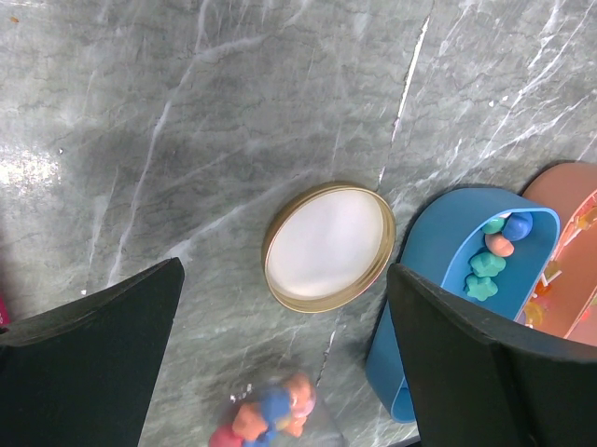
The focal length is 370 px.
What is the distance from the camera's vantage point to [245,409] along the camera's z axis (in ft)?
0.800

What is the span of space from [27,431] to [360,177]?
0.179 meters

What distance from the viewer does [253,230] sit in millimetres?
197

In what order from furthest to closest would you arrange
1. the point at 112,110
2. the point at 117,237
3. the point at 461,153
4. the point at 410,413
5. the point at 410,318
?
the point at 410,413 > the point at 461,153 > the point at 117,237 > the point at 112,110 > the point at 410,318

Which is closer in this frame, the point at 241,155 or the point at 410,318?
the point at 410,318

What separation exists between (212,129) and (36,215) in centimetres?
8.1

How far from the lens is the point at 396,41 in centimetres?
17.9

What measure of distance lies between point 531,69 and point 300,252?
0.183 m

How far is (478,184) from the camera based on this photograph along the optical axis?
0.836 feet

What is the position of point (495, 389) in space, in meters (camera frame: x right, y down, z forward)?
(0.037, 0.030, 0.067)

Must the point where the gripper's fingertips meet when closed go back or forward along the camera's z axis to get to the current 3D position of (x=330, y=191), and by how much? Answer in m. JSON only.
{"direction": "forward", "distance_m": 0.043}

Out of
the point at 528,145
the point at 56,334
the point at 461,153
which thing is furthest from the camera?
the point at 528,145

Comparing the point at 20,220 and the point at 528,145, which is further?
the point at 528,145

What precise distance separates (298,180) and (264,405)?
0.153 metres

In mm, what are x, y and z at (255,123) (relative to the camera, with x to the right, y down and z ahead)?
(-20, -48, 170)

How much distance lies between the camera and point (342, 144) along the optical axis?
195 millimetres

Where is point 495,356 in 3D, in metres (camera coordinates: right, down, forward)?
(0.037, 0.024, 0.067)

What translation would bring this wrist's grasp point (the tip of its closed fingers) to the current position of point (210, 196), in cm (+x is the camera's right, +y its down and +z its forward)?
(-3.6, -3.2, 2.9)

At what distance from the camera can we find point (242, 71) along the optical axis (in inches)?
6.18

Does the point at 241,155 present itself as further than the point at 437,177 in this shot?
No

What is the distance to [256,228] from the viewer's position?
0.648 ft

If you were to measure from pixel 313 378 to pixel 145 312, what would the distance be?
0.201 m

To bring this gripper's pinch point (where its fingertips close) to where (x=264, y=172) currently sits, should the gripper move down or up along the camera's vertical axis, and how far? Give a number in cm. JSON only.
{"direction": "up", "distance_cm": 4.4}

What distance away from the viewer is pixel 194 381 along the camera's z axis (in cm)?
23.2

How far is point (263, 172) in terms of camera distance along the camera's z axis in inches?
7.22

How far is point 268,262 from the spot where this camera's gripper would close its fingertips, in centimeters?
6.1

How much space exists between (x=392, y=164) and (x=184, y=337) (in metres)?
0.159
